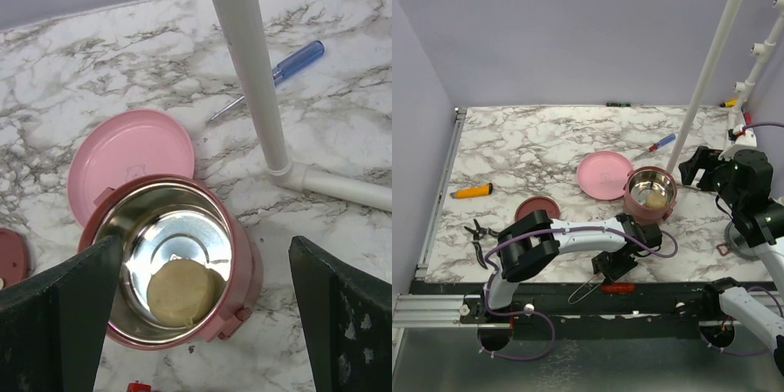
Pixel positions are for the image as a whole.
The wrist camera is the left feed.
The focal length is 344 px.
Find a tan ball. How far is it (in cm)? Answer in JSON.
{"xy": [182, 291], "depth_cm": 28.8}
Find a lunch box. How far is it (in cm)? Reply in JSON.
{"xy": [245, 267], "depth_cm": 29.1}
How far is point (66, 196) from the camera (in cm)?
53.1
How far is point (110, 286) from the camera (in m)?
0.135
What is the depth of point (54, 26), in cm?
66.6
